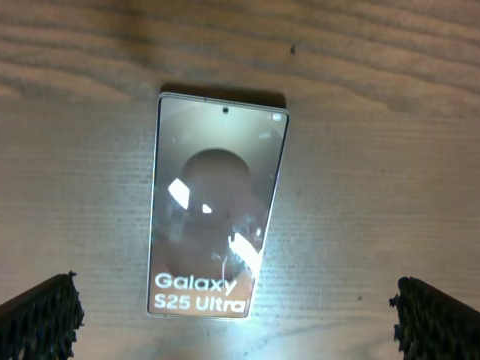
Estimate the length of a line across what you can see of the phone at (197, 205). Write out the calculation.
True size ≈ 7.7 cm
Opposite edges: (152, 203), (270, 210)
Size in the image = √((270 − 152)² + (210 − 203)²) = 118 px
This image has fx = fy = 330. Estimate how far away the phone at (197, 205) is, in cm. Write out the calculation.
Distance = focal length × true size ÷ size in the image = 330 × 7.7 ÷ 118 = 21.5 cm
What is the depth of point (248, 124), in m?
0.196
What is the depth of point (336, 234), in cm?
24.4
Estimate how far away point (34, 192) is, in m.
0.204
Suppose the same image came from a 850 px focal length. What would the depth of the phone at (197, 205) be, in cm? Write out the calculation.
Distance = focal length × true size ÷ size in the image = 850 × 7.7 ÷ 118 = 55.5 cm
